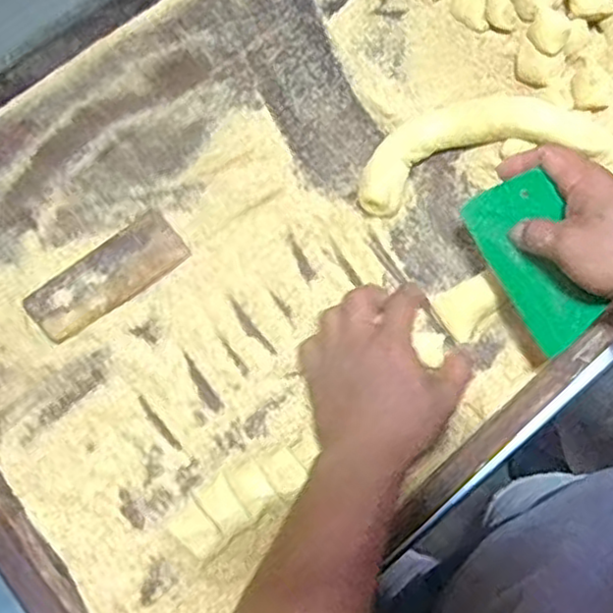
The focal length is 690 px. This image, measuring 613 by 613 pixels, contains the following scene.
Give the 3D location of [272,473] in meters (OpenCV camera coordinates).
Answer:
(-0.023, 0.125, 0.534)

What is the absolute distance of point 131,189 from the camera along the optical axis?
625 millimetres

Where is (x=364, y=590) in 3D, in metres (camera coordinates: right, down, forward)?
(0.034, 0.157, 0.387)

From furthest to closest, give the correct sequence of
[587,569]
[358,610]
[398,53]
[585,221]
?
[398,53] > [585,221] > [358,610] > [587,569]

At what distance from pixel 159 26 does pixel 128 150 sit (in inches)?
5.20

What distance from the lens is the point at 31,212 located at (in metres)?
0.626

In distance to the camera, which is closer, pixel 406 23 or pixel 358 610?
pixel 358 610

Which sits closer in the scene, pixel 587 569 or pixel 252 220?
pixel 587 569

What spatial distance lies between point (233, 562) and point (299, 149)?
0.344m

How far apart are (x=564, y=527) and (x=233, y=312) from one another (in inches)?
12.65

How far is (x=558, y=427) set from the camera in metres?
1.331

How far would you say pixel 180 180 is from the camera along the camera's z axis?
2.053 feet

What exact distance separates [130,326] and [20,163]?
0.599ft

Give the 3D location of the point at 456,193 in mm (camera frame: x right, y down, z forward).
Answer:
(134, -101, 602)

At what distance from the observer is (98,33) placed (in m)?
0.649

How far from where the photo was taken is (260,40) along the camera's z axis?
2.148ft

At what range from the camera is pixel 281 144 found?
622 millimetres

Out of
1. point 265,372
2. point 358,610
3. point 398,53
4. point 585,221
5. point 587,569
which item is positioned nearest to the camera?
point 587,569

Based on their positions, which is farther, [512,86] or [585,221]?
[512,86]

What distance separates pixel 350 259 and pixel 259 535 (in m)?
0.230

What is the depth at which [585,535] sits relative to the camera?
34.3cm

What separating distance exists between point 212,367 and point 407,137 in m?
0.251

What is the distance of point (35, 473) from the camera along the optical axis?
0.565 metres
